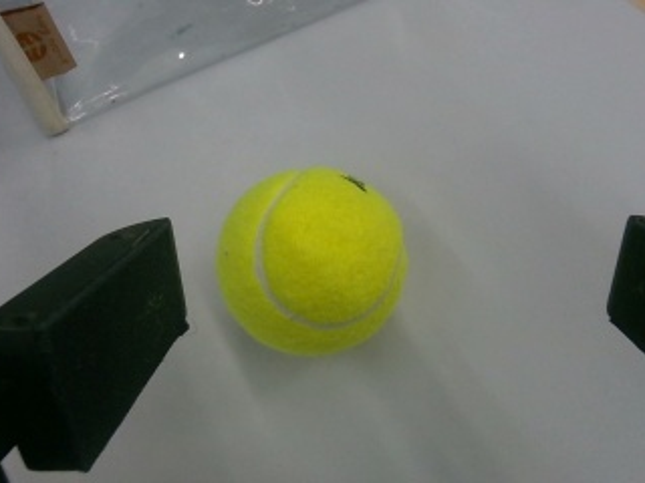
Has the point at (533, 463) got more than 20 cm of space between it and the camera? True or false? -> False
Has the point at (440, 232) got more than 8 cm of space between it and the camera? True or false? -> True
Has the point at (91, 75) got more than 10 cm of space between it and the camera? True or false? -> True
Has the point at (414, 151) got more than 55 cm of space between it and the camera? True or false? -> False
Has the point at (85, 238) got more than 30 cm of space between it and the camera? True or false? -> False
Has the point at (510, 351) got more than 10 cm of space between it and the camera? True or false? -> True
